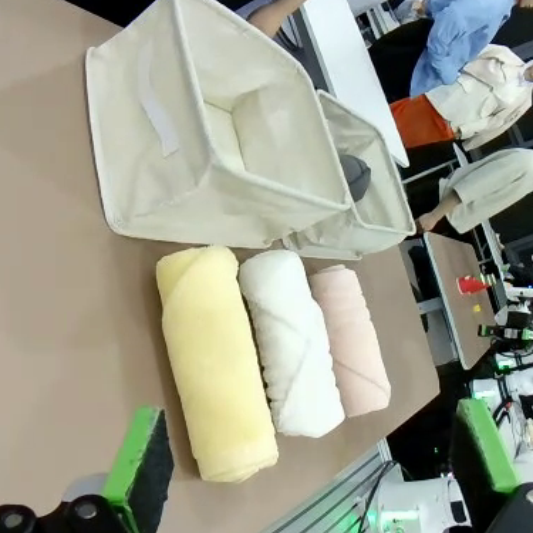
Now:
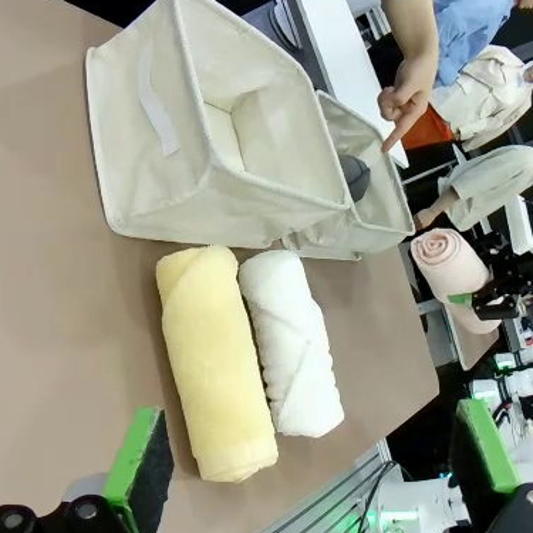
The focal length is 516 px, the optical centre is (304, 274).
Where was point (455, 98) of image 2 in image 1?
[456, 97]
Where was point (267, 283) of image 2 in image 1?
[268, 283]
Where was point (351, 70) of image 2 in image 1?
[352, 69]
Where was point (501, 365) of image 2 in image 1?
[501, 365]
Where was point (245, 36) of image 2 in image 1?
[245, 35]
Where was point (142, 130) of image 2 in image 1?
[142, 129]
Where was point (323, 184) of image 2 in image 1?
[323, 183]
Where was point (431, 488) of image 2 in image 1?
[431, 487]
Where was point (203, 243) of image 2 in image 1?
[203, 243]
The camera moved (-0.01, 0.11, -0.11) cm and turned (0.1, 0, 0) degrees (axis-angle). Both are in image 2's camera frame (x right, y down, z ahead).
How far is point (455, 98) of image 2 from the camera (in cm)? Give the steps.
In image 1: (456, 97)
Lens distortion: too large to triangulate
Depth by eye ≈ 295.8 cm
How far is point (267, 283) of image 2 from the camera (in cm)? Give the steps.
In image 1: (268, 283)
Lens distortion: small
Corrected for the turn = (268, 283) rotated by (-0.1, 0, 0) degrees = (268, 284)
Shift in x = 268 − 267 = 1 px, too small to triangulate
Depth by eye ≈ 56.2 cm
